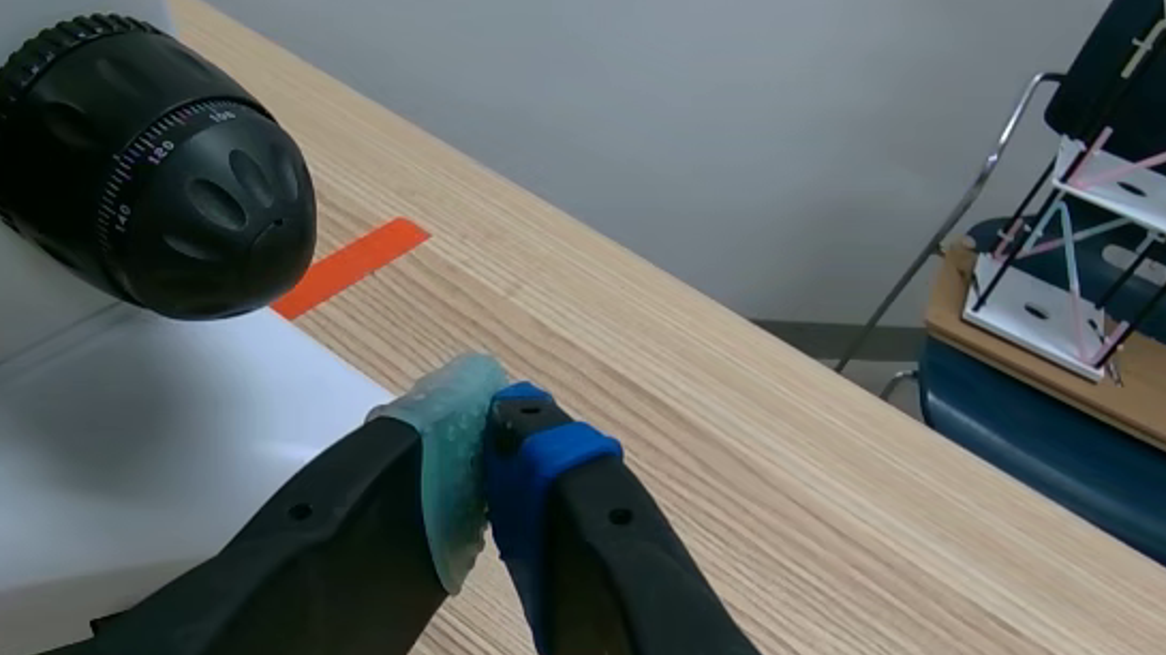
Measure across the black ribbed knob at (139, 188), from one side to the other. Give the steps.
Real size ≈ 5.2 cm
Opposite edges: (77, 273), (224, 73)
Size in the image = √((224 - 77)² + (273 - 73)²) = 248 px
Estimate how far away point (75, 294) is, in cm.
21.0
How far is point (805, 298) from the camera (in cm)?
134.7
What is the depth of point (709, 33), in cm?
103.2
